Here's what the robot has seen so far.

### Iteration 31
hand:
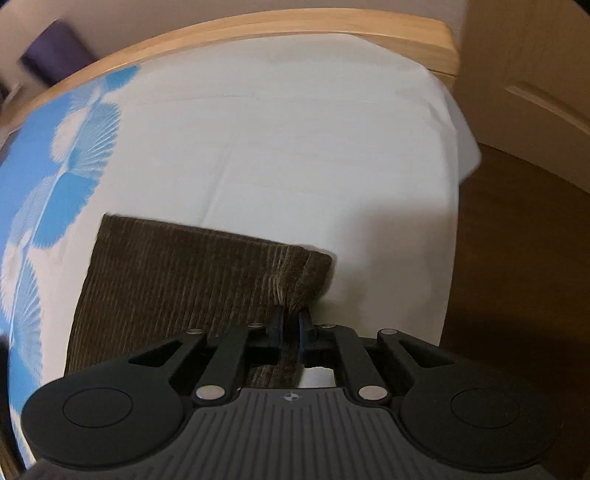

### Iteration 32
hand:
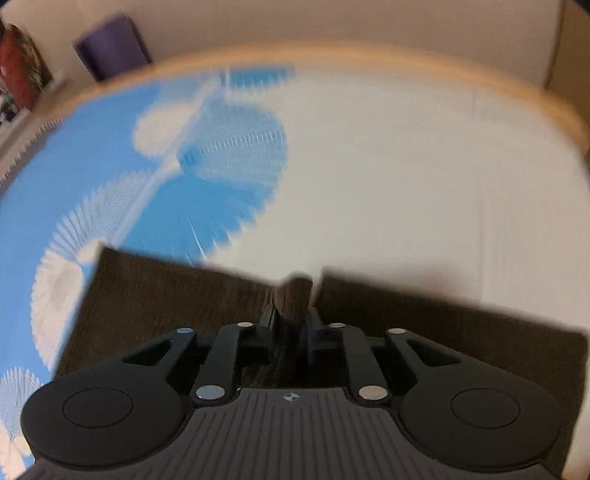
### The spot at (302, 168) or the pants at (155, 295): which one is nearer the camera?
Checking the spot at (302, 168) against the pants at (155, 295), the one with less depth is the pants at (155, 295).

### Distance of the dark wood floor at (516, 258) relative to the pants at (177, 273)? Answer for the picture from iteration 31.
Taking depth into account, the pants at (177, 273) and the dark wood floor at (516, 258) are 788 mm apart.

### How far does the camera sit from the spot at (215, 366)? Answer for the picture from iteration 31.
Measured from the camera, the spot at (215, 366) is 68 mm away.

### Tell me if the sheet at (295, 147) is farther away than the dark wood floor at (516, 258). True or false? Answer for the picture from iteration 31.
false

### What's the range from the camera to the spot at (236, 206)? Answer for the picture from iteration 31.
The distance between the camera and the spot at (236, 206) comes out to 204 mm.

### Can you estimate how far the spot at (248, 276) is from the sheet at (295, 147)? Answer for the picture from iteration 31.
A string stretched from the sheet at (295, 147) to the spot at (248, 276) would measure 110 mm.

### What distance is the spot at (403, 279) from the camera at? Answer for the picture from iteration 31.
The spot at (403, 279) is at a depth of 165 mm.

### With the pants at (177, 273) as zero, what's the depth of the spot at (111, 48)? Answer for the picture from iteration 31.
The distance from the camera to the spot at (111, 48) minus the distance to the pants at (177, 273) comes out to 453 mm.

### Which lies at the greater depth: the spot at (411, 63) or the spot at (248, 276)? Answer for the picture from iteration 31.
Given the spot at (411, 63) and the spot at (248, 276), the farther one from the lens is the spot at (411, 63).

